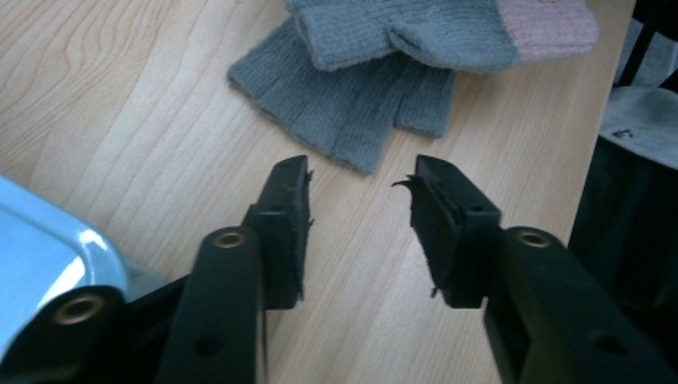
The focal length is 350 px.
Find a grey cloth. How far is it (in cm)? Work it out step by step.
Position in the image: (338, 108)
Edges: (235, 62), (442, 134)
Size in the image = √((442 − 235)² + (134 − 62)²) = 219 px
True size ≈ 12.0 cm
Depth = focal length × true size / size in the image = 350 × 12.0 / 219 = 19.2 cm
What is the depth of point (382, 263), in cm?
17.2
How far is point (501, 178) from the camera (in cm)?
20.0
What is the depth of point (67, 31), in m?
0.177
